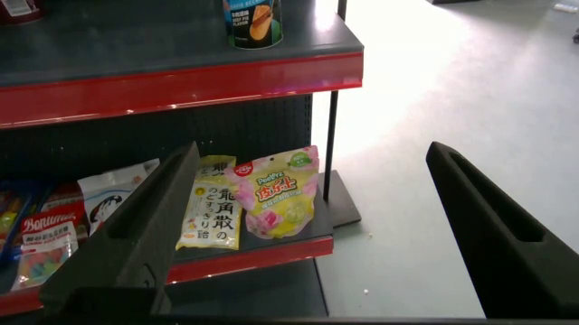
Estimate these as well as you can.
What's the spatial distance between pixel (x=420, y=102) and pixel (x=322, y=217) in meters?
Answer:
1.445
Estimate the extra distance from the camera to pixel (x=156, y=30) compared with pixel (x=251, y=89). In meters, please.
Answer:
0.061
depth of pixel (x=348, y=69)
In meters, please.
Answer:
0.339
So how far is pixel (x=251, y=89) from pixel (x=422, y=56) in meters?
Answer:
2.250
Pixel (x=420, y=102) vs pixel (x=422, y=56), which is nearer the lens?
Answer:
pixel (x=420, y=102)
